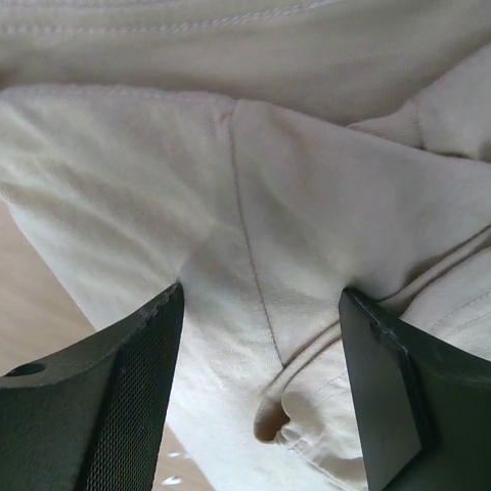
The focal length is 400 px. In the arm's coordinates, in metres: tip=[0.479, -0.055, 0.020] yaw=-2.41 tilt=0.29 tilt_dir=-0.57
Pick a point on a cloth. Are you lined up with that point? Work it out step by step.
Cloth: at (269, 153)
Where the gripper would land: (265, 296)
Gap right in the image ≈ 0.001 m
Gap up in the image ≈ 0.055 m
Image right, in the arm's axes = (cos(yaw), sin(yaw)) = (cos(-2.41), sin(-2.41)) = (-0.744, -0.668)
Image up, in the arm's axes = (-sin(yaw), cos(yaw)) = (0.668, -0.744)
Move = gap right × image right + gap up × image up = 0.001 × (-0.744, -0.668) + 0.055 × (0.668, -0.744) = (0.036, -0.042) m
Target = tip + move = (0.479, -0.055) + (0.036, -0.042) = (0.515, -0.097) m
Distance to move = √(0.036² + (-0.042)²) = 0.055 m
Lined up (within 0.02 m)? 0.055 ≥ 0.02, so no
